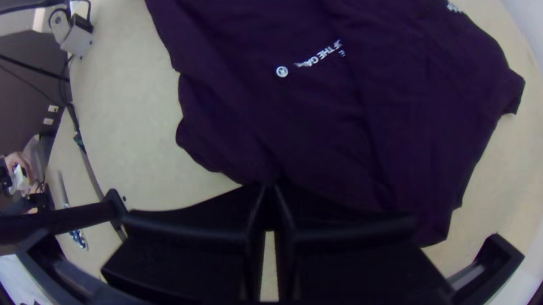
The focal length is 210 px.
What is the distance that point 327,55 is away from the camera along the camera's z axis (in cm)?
16.7

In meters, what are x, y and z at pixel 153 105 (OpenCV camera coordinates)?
(-0.138, -0.051, 0.209)

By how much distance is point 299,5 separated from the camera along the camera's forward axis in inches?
6.57

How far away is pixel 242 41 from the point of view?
0.180 meters

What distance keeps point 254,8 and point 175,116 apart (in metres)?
0.141

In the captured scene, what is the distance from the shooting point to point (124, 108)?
21.8cm

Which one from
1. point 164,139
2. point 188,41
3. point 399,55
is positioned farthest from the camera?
point 164,139

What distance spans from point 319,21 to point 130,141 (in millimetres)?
255

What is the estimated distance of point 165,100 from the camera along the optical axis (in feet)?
0.676

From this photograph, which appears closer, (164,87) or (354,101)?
(354,101)

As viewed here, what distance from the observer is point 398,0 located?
138mm

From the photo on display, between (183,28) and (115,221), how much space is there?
0.873 ft

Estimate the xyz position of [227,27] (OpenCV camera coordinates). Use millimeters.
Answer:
(-45, -126, 180)

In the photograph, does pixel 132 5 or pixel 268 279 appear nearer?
pixel 268 279

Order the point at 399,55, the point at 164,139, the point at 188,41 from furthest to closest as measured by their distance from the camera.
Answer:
the point at 164,139 → the point at 188,41 → the point at 399,55

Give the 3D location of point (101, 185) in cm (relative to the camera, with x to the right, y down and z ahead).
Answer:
(-25.2, 5.9, 23.0)

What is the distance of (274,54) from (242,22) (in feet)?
0.168

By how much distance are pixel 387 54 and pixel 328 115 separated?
8.2cm

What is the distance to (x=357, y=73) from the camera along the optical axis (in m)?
0.160

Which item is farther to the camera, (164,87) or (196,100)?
(164,87)

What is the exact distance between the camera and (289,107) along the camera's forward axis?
17.4cm

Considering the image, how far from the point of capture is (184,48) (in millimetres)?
170

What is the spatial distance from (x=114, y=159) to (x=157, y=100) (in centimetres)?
10.9
